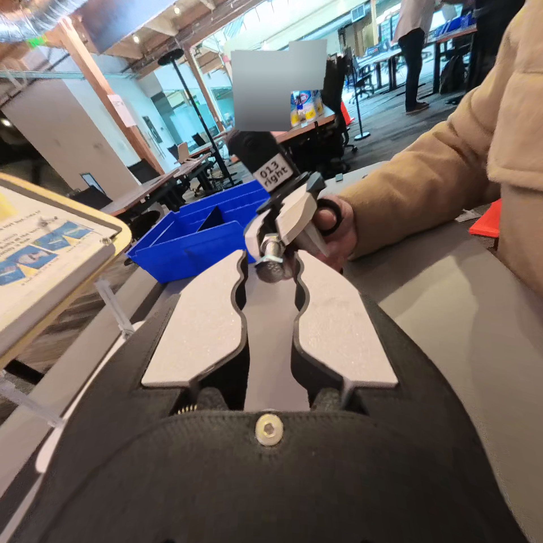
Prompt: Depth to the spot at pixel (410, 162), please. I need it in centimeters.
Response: The camera is 32.0cm from the spot at pixel (410, 162).

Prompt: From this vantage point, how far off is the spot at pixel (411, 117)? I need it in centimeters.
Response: Somewhere near 336.0cm.

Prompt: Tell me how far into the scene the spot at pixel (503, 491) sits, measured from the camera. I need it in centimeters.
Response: Roughly 14.5cm from the viewpoint.

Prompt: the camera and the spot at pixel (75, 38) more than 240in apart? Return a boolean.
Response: false

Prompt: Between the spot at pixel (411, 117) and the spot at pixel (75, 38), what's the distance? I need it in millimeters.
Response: Approximately 4889mm.

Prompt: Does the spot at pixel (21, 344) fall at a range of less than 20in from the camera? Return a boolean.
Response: true

